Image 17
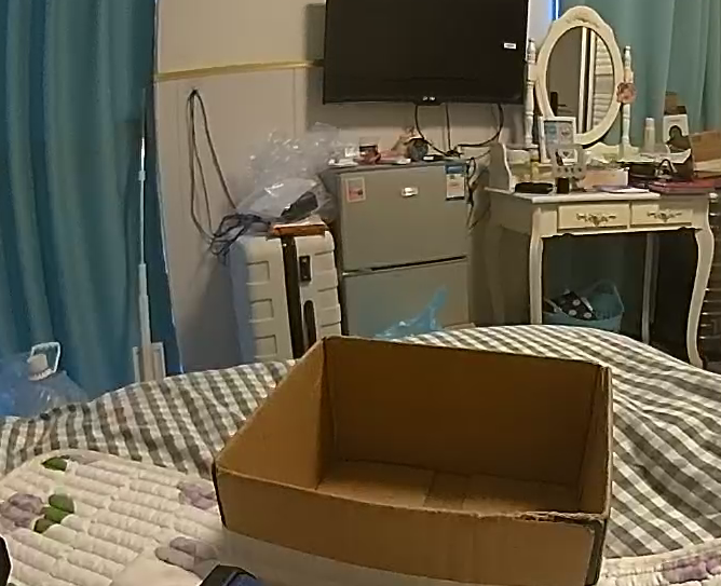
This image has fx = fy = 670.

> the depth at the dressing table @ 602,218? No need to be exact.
It's 2.1 meters away.
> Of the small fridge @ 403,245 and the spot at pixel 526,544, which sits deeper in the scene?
The small fridge @ 403,245 is deeper.
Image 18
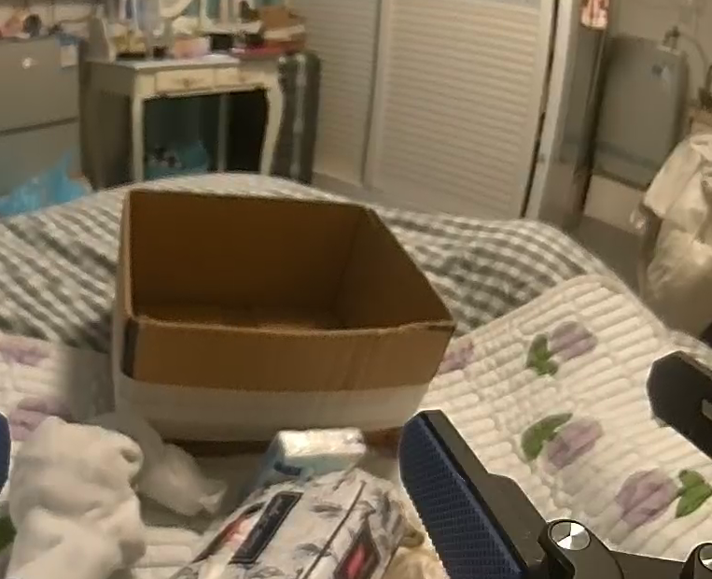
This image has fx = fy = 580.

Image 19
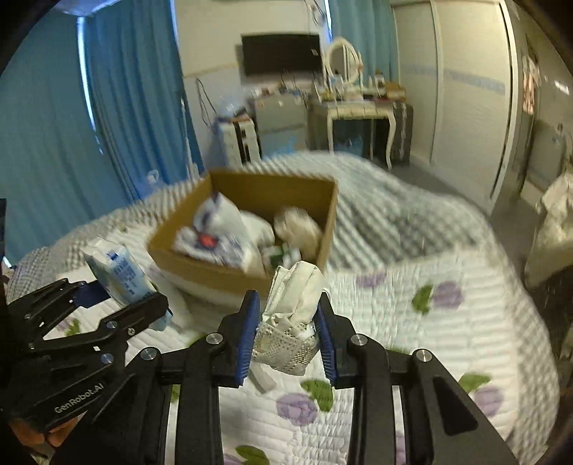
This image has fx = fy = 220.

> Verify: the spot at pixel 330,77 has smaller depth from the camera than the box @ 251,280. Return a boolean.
False
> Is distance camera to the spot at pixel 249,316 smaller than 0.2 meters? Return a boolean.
True
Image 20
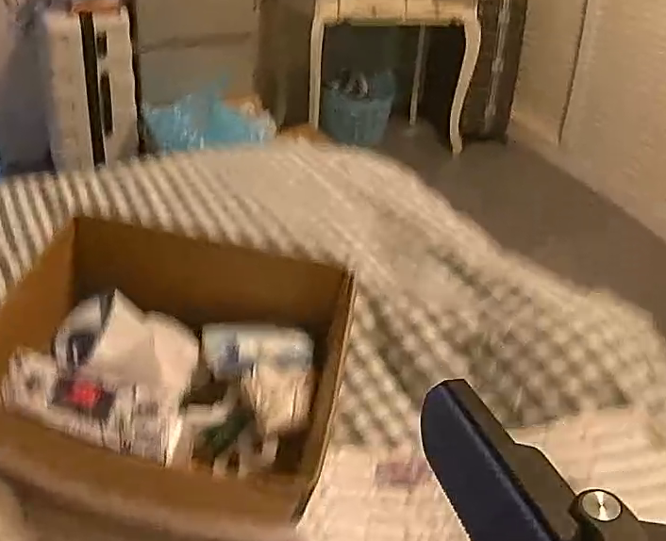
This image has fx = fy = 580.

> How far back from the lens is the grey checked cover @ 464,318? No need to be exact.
I'd say 0.5 meters.
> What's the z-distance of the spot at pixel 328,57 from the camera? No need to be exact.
Looks like 2.2 meters.
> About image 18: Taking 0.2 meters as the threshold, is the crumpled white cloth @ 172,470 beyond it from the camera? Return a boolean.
True
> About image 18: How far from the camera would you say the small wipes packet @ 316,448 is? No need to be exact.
0.3 meters.
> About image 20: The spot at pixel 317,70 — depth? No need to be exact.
Its depth is about 2.0 meters.
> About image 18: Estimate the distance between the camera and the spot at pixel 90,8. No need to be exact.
Roughly 1.9 meters from the viewpoint.
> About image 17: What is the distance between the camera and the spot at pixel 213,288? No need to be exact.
About 2.2 meters from the camera.
